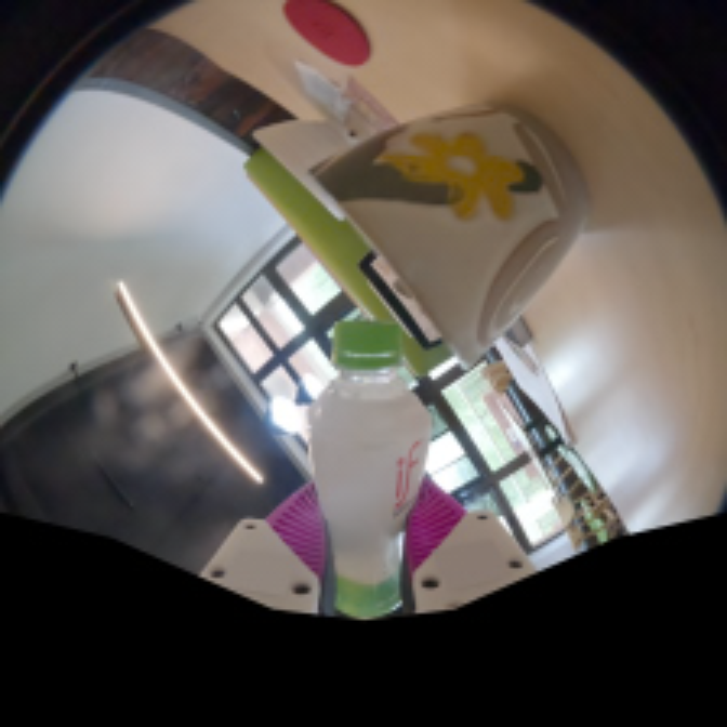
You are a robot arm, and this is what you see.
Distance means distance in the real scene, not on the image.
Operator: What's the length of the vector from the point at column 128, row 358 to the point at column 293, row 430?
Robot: I get 1.86 meters.
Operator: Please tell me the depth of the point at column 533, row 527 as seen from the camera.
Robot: Its depth is about 2.78 meters.
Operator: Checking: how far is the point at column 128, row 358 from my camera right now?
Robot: It's 2.05 meters away.
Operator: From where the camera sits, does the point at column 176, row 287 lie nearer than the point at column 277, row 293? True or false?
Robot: True
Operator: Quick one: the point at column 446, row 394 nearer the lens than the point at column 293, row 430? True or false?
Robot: False
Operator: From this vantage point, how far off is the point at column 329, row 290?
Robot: Depth: 3.16 meters.
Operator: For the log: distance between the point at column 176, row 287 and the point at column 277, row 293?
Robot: Roughly 1.37 meters.
